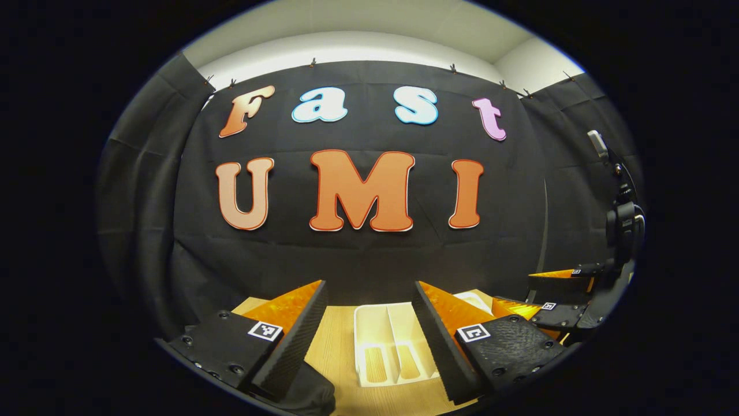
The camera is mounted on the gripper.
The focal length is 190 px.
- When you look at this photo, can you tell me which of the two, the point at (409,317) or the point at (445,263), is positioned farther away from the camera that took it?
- The point at (445,263)
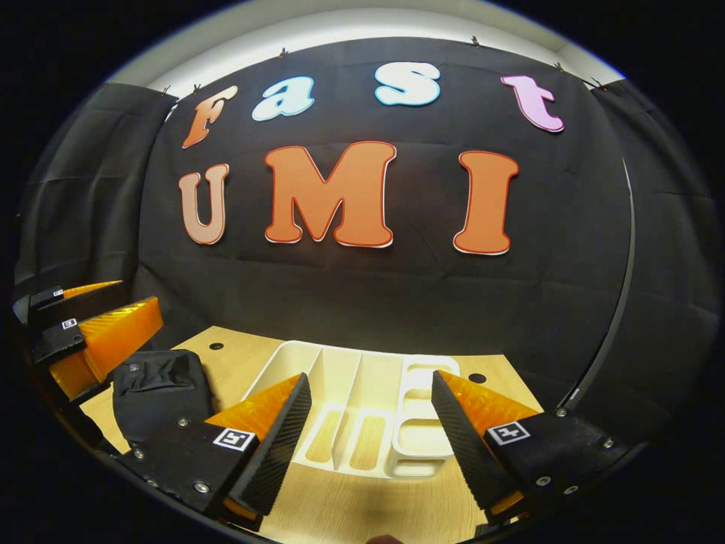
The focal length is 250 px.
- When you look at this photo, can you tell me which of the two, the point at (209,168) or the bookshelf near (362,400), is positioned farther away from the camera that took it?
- The point at (209,168)
